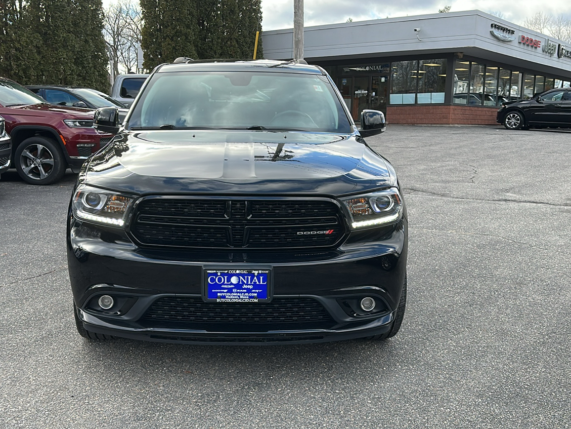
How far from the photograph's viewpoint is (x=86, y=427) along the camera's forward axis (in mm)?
2598

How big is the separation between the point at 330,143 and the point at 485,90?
27.4 metres

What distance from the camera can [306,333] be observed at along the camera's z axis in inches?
115

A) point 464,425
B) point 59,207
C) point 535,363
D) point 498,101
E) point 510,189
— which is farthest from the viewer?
point 498,101

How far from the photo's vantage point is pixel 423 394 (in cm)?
300

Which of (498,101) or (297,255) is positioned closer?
(297,255)

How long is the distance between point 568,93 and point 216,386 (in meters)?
23.1

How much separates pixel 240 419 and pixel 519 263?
350 centimetres

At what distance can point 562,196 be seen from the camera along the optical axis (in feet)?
29.1

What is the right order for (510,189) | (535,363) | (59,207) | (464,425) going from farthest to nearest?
(510,189) → (59,207) → (535,363) → (464,425)

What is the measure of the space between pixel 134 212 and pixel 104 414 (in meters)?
0.95

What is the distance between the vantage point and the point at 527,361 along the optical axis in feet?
11.2

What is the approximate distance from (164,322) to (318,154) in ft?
4.16

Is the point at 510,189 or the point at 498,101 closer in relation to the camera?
the point at 510,189

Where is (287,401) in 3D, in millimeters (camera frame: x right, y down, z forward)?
(9, 900, 2901)

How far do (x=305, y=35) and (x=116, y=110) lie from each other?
24.7 meters

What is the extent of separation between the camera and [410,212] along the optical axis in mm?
7510

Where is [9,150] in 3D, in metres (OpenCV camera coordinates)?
(-3.89, -0.90, 8.29)

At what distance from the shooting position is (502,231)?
660 centimetres

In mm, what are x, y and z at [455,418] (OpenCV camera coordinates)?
(778, 931, 2796)

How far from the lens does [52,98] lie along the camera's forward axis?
1223cm

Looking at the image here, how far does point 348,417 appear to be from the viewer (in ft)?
9.11
